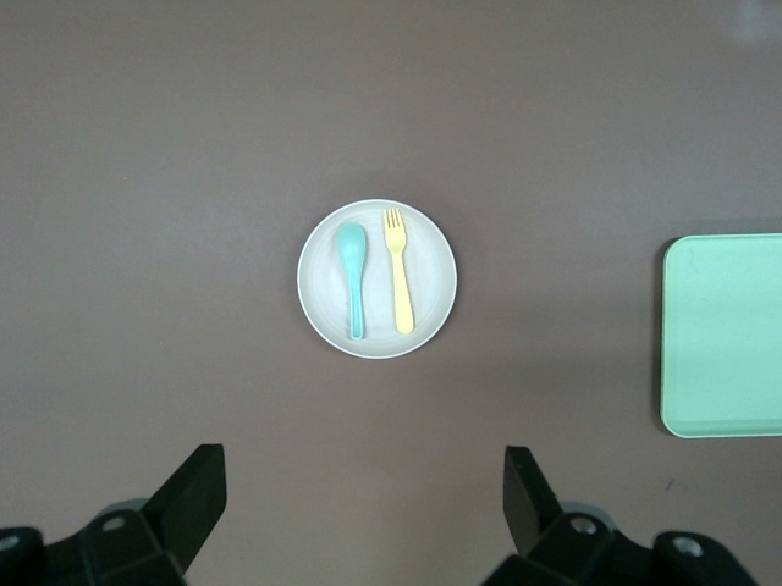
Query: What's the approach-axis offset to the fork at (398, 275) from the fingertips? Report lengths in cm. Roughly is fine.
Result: 44 centimeters.
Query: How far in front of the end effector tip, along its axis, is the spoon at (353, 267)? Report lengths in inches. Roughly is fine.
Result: Approx. 17 inches.
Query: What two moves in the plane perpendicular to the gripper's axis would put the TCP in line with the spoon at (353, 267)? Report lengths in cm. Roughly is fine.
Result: You'd move 4 centimeters left and 6 centimeters up.
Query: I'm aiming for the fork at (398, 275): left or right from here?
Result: right
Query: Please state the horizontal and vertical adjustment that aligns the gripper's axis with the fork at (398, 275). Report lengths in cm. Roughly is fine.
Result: Move the gripper 1 centimeter right and 5 centimeters up.
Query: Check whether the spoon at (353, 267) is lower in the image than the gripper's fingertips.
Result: No.
